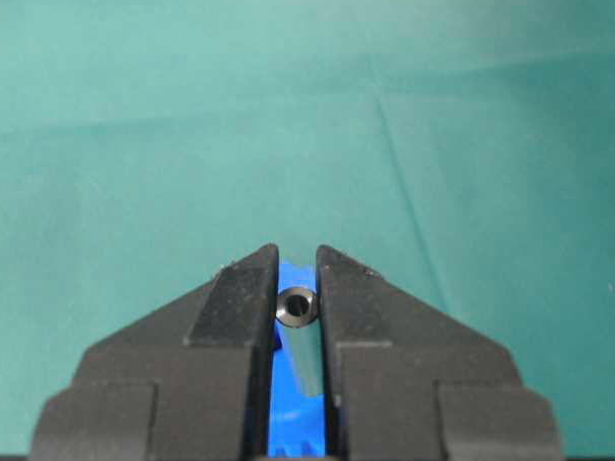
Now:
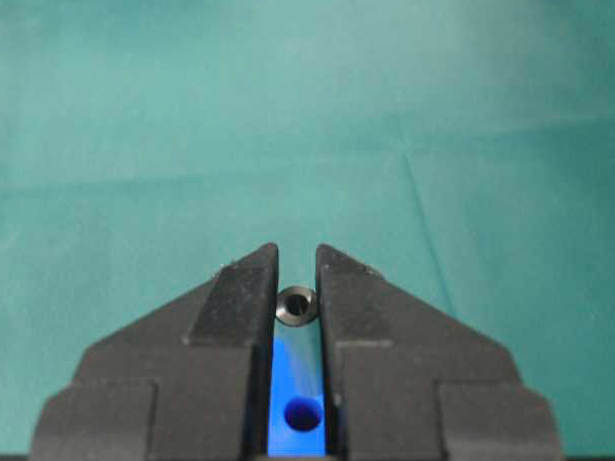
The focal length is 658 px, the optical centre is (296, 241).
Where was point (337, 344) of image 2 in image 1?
on the gripper
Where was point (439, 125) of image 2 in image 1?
[410, 64]
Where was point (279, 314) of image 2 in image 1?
moved
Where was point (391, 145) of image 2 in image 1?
[362, 84]
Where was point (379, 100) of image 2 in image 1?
[350, 40]
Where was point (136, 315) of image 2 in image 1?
[105, 256]
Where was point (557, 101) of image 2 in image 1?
[528, 38]
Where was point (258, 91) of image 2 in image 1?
[226, 33]
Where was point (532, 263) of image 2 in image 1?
[501, 197]
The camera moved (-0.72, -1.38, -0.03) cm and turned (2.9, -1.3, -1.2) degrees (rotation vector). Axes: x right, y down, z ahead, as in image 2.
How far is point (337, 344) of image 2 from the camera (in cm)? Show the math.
Match in image 1: it moves with the camera, so can't triangulate
Depth by eye ≈ 10.3 cm
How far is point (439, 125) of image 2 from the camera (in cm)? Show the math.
Match in image 1: (410, 64)
Lens distortion: small
Without the rotation = (410, 64) rotated by (-2.9, 1.3, 1.2) degrees = (427, 101)
Parallax in y = 101 - 125 = -24 px
Pixels from centre = 101 - 241 = -140 px
Depth = (focal length * move down - pixels from centre * move ahead) / parallax = (658 * (-1.38) - (-140) * (-0.03)) / (-24) = (-908.04 - 4.2) / (-24) = -912.24 / (-24) = 38.0 cm
